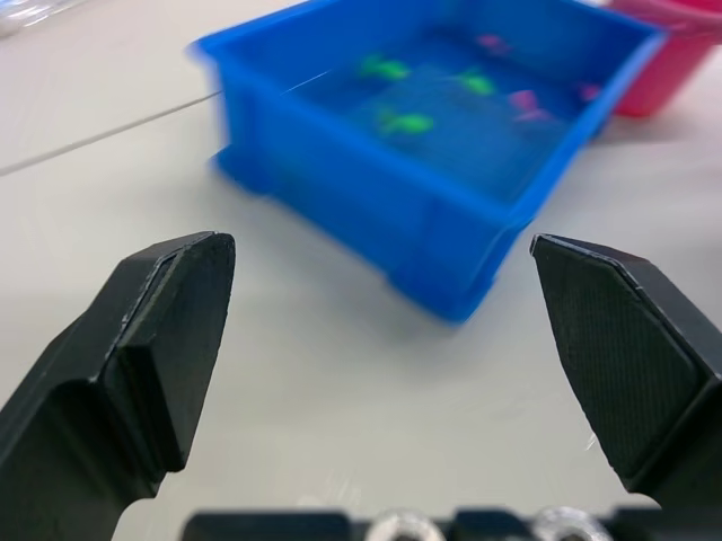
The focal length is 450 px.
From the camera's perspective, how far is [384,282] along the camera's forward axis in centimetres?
23.0

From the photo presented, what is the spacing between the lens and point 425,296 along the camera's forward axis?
22.2 centimetres

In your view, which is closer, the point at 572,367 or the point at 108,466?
the point at 108,466

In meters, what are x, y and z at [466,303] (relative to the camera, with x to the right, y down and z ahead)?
(0.052, 0.017, 0.211)

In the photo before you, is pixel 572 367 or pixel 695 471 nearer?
pixel 695 471

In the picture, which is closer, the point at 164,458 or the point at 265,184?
the point at 164,458

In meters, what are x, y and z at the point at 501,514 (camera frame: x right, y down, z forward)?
(0.017, 0.029, 0.051)

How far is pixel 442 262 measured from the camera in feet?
0.652

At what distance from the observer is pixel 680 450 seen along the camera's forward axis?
6.0 centimetres

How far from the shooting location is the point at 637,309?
0.065 metres

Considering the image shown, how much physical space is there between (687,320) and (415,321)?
15.7cm

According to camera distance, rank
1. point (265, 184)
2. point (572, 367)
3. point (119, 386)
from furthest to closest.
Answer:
point (265, 184) → point (572, 367) → point (119, 386)

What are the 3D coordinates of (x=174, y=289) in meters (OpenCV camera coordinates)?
(-0.027, 0.003, 0.066)

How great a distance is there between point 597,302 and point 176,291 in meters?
0.069

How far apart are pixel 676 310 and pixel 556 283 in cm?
2.8

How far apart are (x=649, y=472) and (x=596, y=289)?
0.095ft

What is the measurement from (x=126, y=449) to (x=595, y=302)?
7.7 centimetres

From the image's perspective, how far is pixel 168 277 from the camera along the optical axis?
6.7cm

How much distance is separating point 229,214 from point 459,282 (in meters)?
0.130

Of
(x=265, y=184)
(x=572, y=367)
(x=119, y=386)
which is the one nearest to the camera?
(x=119, y=386)

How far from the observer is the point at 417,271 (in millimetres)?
214

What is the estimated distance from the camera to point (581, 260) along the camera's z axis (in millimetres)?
80

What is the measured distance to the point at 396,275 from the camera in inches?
8.96
